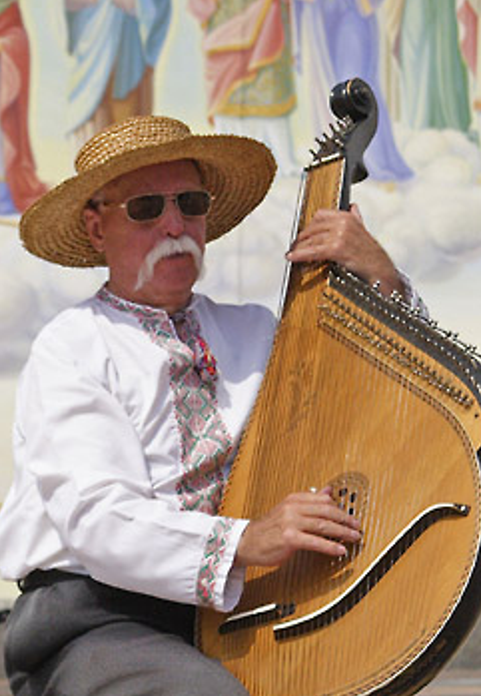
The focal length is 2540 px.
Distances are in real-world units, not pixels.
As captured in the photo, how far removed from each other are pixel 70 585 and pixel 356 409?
0.62 metres

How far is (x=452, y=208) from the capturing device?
14315 mm

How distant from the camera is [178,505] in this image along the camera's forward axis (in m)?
4.53

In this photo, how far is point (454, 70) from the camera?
47.1 feet

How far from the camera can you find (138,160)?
4632 millimetres

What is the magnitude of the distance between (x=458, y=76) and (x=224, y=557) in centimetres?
1033

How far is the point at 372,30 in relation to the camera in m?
14.3

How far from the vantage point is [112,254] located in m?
4.74

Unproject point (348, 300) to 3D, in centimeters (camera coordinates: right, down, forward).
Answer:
(19, -8, 444)

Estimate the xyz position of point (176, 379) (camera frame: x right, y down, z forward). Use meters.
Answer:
(-0.12, 0.06, 4.63)

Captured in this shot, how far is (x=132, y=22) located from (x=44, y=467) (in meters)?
9.79

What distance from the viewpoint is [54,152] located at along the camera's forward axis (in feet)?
45.6

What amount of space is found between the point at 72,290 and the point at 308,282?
30.1ft

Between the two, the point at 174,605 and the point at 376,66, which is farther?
the point at 376,66

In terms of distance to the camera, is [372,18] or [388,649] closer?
[388,649]

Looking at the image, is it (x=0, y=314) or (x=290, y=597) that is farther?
(x=0, y=314)

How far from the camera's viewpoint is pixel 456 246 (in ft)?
47.1

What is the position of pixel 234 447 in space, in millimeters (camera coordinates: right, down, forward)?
(-11, 183, 4648)

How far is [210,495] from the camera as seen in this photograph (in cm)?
460

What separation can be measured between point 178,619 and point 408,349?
2.23 feet

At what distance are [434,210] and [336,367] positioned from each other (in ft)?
32.8
